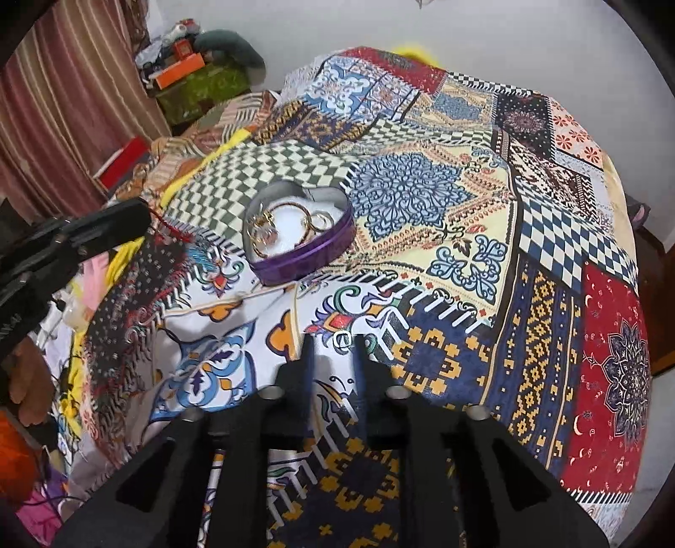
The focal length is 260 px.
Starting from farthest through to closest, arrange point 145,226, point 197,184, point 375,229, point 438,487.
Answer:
point 197,184 → point 375,229 → point 145,226 → point 438,487

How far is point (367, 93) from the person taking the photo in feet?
1.34

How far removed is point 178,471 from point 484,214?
23.5 centimetres

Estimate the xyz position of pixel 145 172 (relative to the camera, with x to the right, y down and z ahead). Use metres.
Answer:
(-0.640, -0.369, 0.689)

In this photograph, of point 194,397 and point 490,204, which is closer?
point 194,397

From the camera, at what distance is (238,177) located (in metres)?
0.29

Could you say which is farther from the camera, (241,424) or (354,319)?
(354,319)

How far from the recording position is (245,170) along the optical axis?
30.1 centimetres

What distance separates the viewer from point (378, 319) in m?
0.15

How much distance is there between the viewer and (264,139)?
15.20 inches

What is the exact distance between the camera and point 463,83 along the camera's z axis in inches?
18.69

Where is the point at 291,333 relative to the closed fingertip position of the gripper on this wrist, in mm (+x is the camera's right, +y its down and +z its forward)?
(-24, -2, 29)

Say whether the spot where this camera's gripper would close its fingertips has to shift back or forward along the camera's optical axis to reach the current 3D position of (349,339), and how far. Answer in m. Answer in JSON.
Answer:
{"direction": "forward", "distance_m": 0.021}

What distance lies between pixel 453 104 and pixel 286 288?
1.793ft

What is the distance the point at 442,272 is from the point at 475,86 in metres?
0.65

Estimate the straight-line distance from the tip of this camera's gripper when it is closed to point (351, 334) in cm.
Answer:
2.5

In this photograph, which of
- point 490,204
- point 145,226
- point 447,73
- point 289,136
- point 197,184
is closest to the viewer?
point 145,226

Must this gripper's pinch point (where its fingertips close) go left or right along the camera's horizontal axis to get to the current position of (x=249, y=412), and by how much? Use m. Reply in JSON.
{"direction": "left", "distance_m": 0.025}

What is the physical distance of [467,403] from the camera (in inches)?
4.57

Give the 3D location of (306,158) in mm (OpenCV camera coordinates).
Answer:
(-29, -159, 319)

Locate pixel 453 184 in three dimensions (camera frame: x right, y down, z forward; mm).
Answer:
(123, -93, 226)

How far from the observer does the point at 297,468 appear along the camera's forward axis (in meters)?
0.11

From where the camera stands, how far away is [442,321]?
147 millimetres

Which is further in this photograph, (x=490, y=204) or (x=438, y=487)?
(x=490, y=204)

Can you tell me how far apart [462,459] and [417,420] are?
0.02 meters

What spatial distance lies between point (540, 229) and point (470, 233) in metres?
0.08

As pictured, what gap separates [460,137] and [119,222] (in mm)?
379
